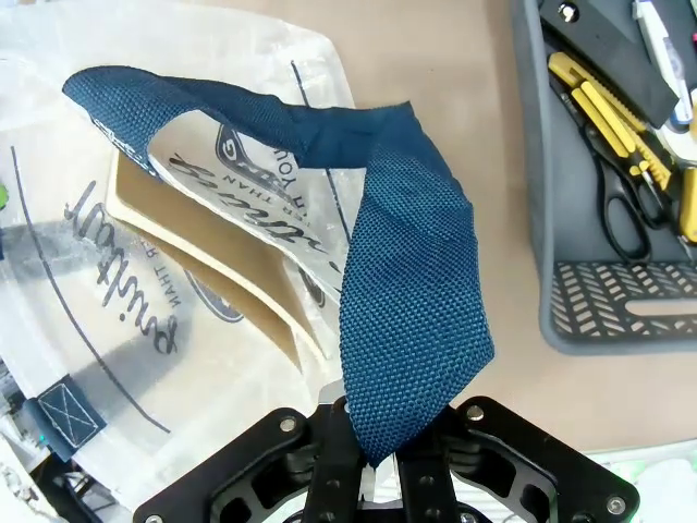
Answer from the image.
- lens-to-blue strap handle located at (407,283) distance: 111 mm
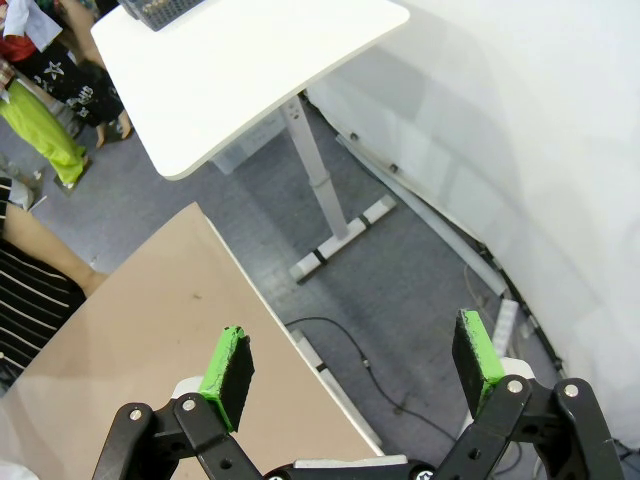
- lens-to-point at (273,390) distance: 426 mm
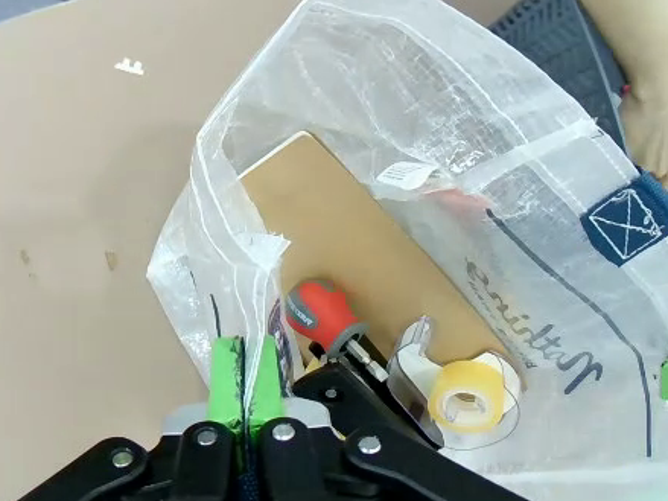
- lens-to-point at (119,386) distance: 346 mm
